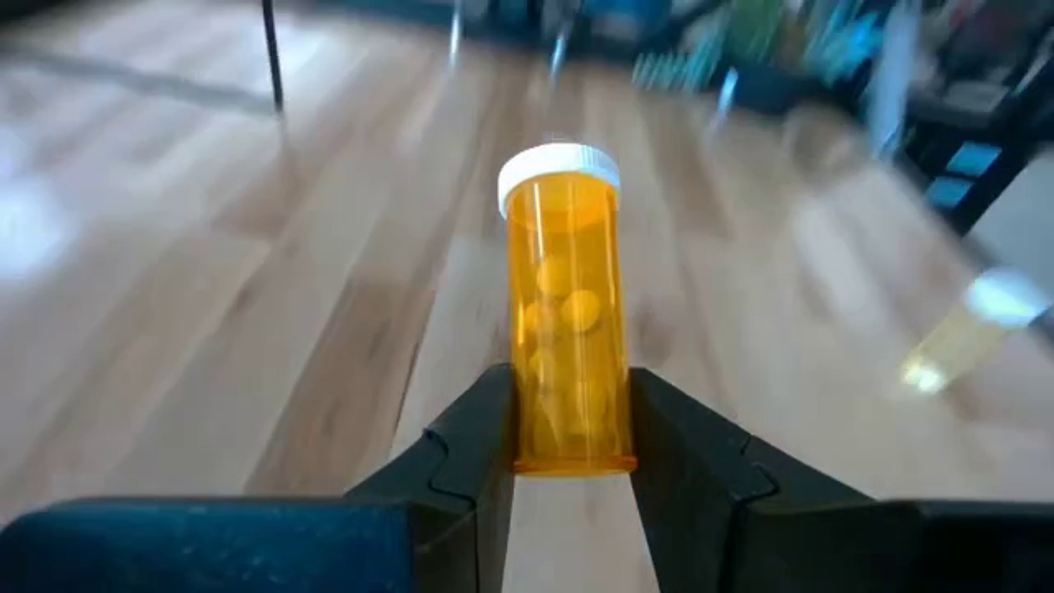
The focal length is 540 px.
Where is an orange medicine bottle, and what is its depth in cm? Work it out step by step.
Position in the image: (565, 313)
Opposite edges: (556, 144), (575, 476)
Span in pixels = sqrt((575 - 556)^2 + (476 - 144)^2) = 333 px
True span ≈ 6.5 cm
Distance = focal length * true span / span in pixels = 540 * 6.5 / 333 = 10.5 cm
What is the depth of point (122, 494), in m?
0.175
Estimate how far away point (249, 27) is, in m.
0.490
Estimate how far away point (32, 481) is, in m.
0.173
